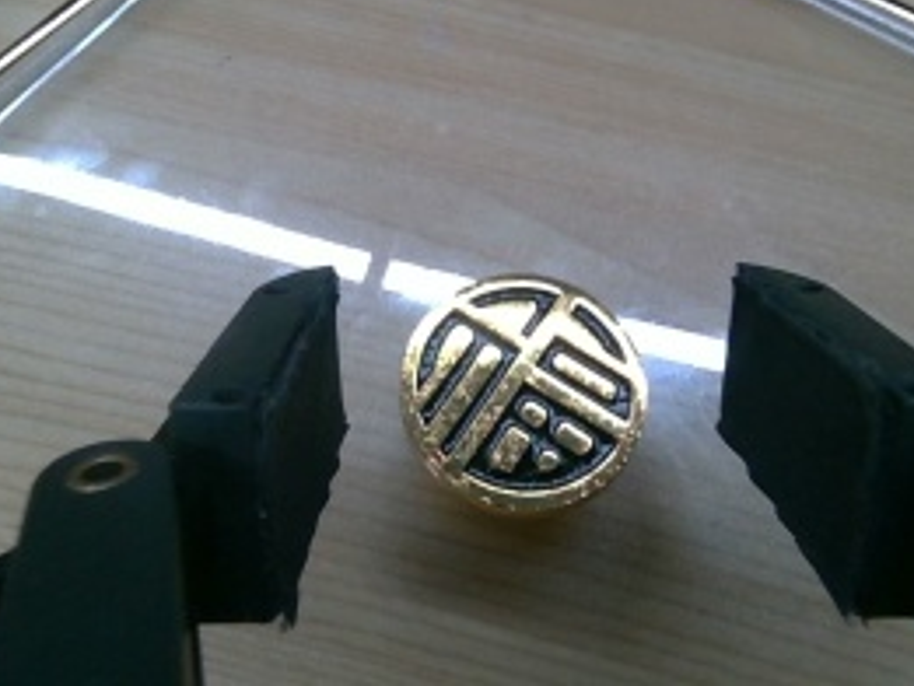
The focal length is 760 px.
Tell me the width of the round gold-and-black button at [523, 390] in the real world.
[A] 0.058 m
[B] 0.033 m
[B]
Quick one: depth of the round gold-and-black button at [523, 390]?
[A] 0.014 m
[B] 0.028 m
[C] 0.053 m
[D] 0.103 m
[D]
